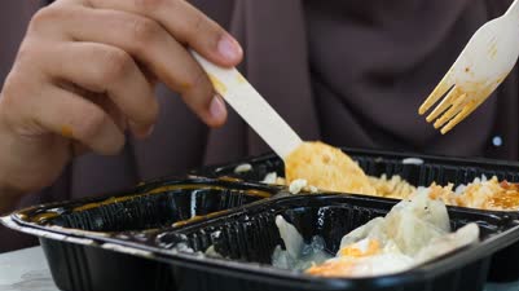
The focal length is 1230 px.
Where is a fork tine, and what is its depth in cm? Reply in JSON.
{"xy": [436, 93], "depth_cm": 61.5}
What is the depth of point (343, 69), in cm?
74.5
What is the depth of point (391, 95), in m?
0.75
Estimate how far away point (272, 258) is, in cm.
54.6
